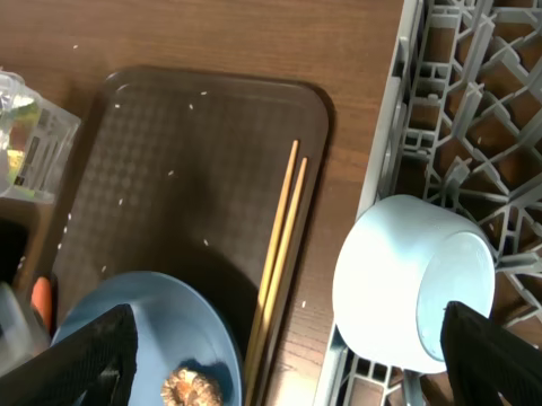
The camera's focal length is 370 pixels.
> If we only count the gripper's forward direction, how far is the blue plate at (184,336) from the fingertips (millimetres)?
Approximately 197 mm.
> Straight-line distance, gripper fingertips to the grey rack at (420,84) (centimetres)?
30.6 cm in a straight line.
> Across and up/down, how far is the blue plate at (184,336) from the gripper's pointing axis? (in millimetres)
The alignment correction needed for the blue plate at (184,336) in gripper coordinates is 107 mm left and 197 mm down.
